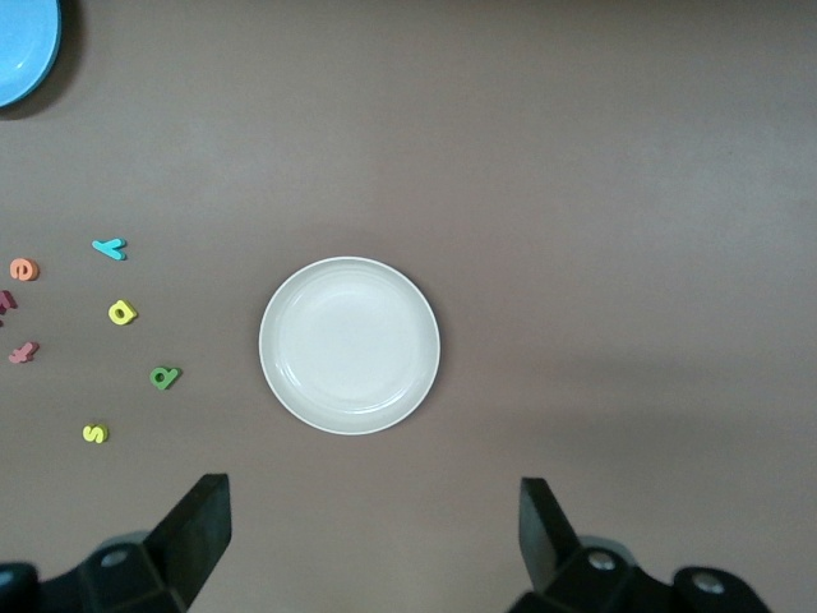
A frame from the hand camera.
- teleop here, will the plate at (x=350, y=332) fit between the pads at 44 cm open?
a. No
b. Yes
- b
